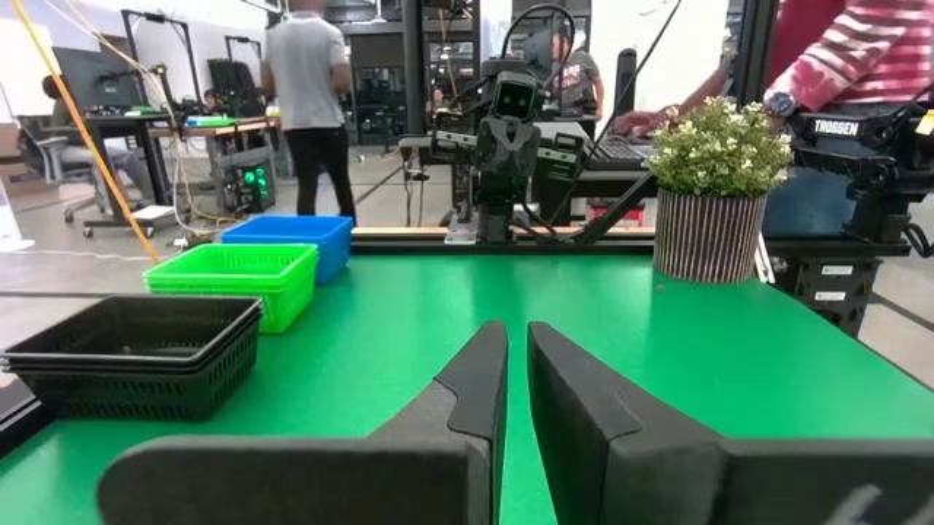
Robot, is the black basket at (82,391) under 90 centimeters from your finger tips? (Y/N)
Y
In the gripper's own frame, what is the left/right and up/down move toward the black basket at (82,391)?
left by 31.4 centimeters; down by 16.0 centimeters
